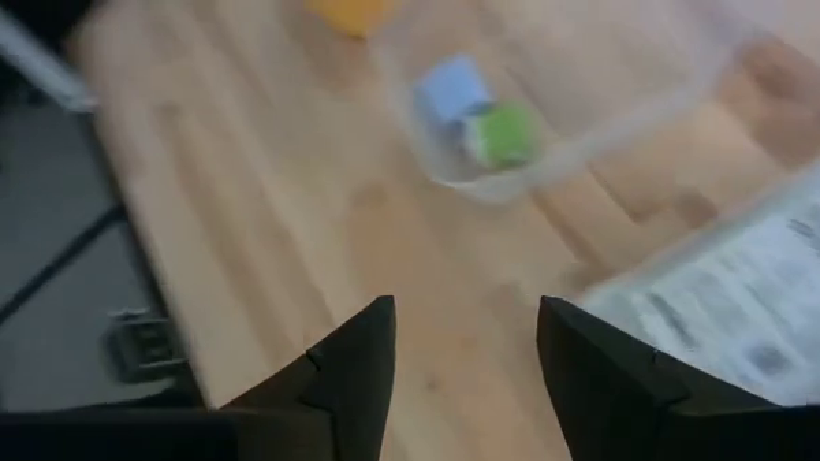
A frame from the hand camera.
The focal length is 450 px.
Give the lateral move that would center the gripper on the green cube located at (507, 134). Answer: 0.042 meters right
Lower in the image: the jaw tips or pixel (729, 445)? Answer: Pixel (729, 445)
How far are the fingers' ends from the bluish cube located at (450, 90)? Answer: Approx. 0.251 meters
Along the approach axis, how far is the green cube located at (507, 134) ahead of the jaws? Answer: Approx. 0.224 meters
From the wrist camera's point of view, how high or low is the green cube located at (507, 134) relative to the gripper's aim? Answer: 0.020 meters up
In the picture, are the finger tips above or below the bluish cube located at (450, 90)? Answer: Below
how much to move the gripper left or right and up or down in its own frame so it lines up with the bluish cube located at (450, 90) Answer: 0.002 meters right, 0.048 meters up
